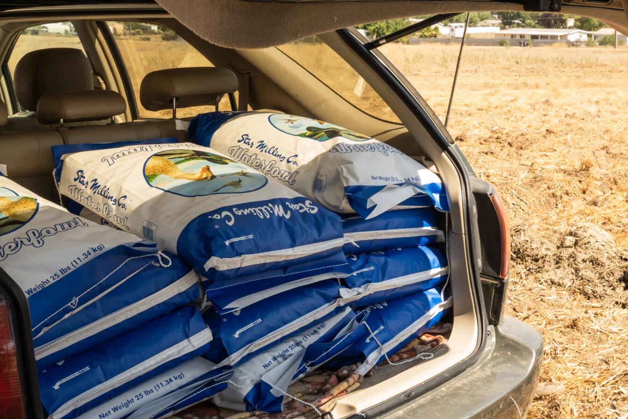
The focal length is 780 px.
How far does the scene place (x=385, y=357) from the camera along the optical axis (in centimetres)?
256

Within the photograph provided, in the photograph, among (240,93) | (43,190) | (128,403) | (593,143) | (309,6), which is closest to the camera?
(309,6)

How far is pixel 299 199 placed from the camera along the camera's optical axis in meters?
2.57

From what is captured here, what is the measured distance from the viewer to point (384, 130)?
3.26 metres

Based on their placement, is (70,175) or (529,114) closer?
(70,175)

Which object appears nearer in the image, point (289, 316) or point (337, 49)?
point (289, 316)

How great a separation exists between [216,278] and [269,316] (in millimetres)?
235

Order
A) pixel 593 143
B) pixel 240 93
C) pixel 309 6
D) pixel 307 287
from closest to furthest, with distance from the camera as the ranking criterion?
pixel 309 6 < pixel 307 287 < pixel 240 93 < pixel 593 143

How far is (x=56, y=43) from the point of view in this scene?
3.99m

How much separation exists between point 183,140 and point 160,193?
1.04m

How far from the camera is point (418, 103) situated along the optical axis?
2971 mm

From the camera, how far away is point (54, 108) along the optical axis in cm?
312

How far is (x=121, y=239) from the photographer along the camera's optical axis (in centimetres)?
218

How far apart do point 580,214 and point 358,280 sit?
13.4 ft

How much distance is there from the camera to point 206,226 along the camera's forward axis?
7.42 ft

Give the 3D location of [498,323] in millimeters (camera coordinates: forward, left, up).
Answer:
(2710, -637, -393)

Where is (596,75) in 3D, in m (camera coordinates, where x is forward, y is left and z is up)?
(18.57, -6.65, 3.17)

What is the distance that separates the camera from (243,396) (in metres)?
2.23

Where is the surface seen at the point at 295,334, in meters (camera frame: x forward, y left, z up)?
(2.46, 0.06, -0.40)

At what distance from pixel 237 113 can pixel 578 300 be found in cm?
239

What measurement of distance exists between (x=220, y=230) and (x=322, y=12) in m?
1.01

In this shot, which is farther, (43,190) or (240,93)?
(240,93)

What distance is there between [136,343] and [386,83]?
1415 mm
